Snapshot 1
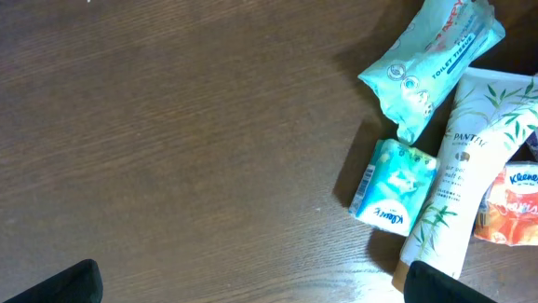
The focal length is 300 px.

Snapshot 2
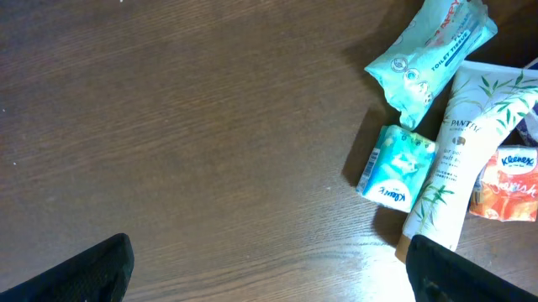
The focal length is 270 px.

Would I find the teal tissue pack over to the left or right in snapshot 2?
right
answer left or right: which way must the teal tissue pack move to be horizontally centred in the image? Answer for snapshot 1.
left
